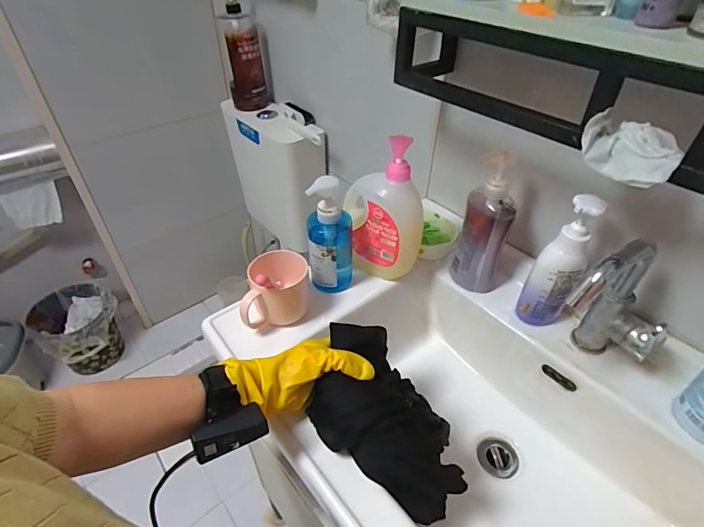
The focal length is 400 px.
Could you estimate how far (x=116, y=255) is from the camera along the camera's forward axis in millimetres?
1714

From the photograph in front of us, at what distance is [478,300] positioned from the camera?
67.5 centimetres

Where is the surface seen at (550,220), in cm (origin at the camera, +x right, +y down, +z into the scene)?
(32.8, -7.1, 66.6)

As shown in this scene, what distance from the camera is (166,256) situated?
1.767 m

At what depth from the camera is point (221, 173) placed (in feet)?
5.224

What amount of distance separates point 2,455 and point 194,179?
1520mm

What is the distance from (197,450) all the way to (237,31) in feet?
3.480

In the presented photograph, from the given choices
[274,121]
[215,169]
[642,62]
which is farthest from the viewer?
[215,169]

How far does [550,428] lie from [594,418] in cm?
6.9

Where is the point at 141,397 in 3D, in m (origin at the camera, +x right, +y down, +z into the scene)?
(-0.198, 0.126, 0.378)

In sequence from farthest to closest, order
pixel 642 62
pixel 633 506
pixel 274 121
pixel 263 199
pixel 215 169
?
pixel 215 169 > pixel 263 199 > pixel 274 121 > pixel 633 506 > pixel 642 62

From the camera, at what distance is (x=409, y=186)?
0.599m

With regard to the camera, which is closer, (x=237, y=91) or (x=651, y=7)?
(x=651, y=7)

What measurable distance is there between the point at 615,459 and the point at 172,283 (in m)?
1.718

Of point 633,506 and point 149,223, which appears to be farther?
point 149,223

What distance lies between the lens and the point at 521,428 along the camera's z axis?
636mm

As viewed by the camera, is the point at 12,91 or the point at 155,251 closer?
the point at 12,91

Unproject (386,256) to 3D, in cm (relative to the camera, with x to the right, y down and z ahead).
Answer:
(5.7, -1.1, 65.8)

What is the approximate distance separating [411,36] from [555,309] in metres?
0.453

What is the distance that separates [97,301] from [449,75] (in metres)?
1.547

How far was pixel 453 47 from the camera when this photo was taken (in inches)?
25.11

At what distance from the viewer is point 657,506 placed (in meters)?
0.542

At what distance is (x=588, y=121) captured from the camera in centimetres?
41.5
